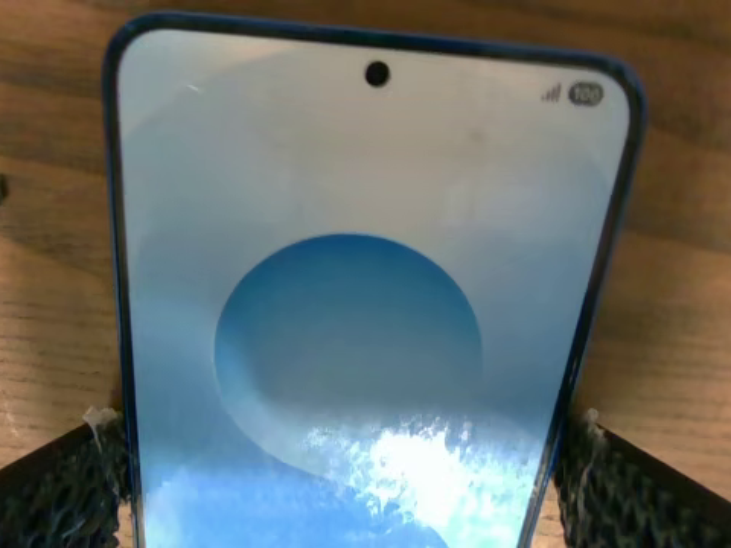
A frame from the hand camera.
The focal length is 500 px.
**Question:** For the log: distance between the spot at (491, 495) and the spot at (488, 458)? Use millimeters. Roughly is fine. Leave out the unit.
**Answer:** 9

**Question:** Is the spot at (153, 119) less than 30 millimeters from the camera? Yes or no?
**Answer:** no

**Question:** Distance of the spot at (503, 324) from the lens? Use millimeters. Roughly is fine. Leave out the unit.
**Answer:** 83

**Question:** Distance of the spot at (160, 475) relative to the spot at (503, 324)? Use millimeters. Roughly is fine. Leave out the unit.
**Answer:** 68

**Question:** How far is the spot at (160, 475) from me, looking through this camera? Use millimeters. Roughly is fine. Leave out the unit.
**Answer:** 90

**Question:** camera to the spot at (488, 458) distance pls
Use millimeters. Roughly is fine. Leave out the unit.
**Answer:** 91

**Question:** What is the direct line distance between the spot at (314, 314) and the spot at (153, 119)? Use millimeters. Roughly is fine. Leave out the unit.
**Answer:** 38

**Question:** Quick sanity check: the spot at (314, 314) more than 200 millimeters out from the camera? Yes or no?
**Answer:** no

